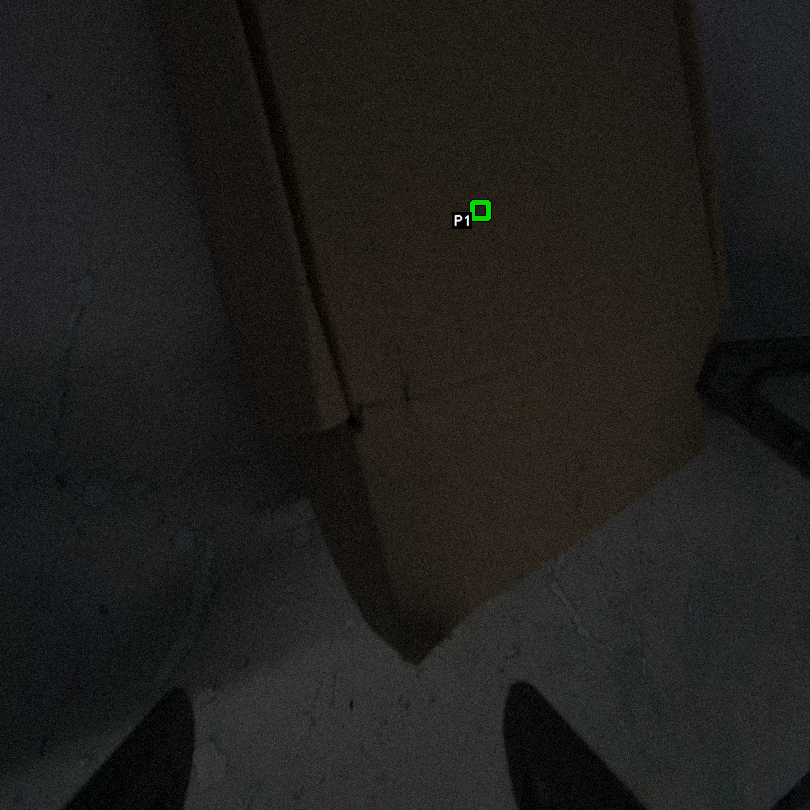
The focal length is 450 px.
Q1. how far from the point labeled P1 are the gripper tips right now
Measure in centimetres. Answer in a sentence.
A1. Right now, the point labeled P1 is 10.6 cm from the gripper tips.

